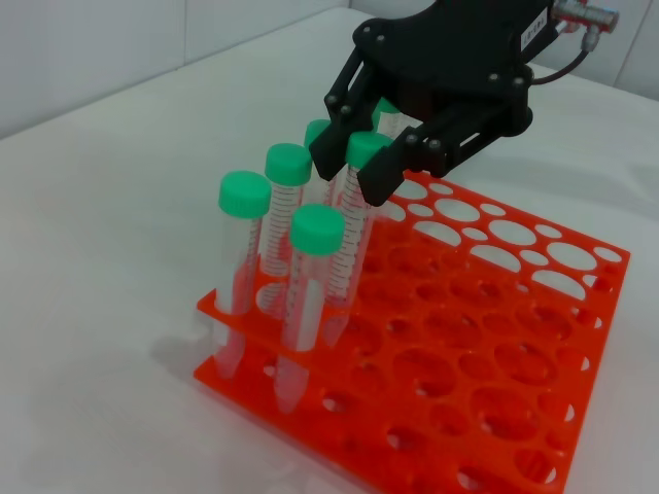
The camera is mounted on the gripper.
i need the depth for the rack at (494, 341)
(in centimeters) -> ~29.8 centimeters
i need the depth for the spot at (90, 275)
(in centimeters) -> ~35.8 centimeters
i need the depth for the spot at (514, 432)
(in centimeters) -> ~26.7 centimeters
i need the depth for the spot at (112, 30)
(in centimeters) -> ~53.1 centimeters
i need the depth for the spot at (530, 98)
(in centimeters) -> ~73.5 centimeters
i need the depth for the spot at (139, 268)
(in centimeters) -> ~37.0 centimeters
